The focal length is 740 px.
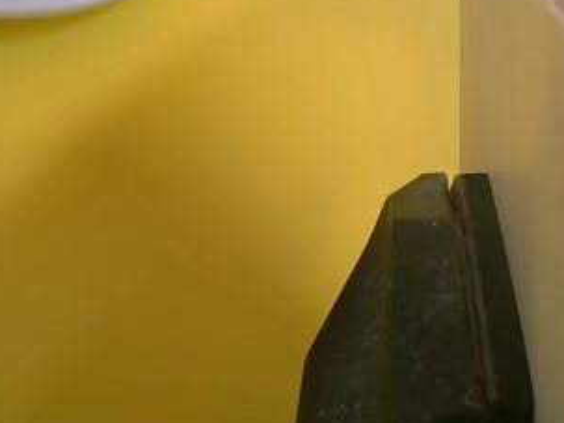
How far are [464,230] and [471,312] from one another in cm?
1.0

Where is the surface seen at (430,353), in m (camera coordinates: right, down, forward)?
(0.012, 0.012, 0.061)

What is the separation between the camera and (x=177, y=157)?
132 millimetres

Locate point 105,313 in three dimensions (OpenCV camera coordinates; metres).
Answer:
(-0.024, 0.014, 0.111)

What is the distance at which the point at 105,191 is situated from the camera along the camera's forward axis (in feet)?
0.398

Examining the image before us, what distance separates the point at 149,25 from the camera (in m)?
0.142

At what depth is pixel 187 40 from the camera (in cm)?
14.6

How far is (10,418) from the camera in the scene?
0.328ft

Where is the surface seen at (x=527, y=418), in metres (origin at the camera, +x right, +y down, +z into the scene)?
(0.019, 0.016, 0.058)

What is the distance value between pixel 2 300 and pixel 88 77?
1.65 inches

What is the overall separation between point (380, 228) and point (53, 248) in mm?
56

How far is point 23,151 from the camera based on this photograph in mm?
116

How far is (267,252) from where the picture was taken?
0.434ft

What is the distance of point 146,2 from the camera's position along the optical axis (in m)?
0.143

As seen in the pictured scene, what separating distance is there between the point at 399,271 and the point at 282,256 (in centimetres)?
6.7

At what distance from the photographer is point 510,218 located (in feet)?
0.214

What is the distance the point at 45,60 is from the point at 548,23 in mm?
92
